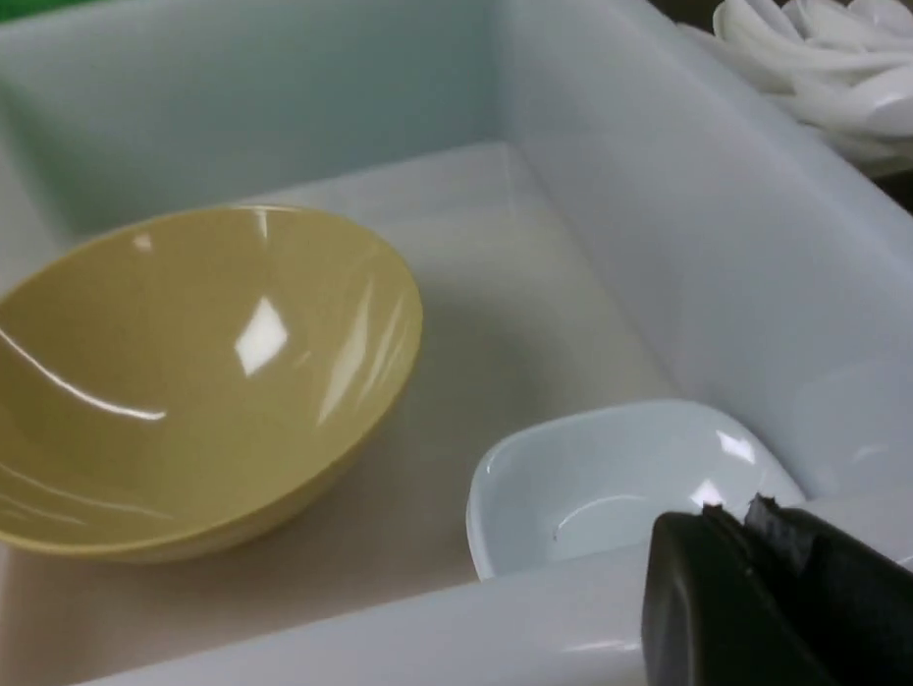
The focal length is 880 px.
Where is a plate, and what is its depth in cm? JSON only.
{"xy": [605, 482], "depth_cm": 38.7}
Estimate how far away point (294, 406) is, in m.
0.454
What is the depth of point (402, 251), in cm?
57.7
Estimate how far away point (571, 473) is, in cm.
38.7
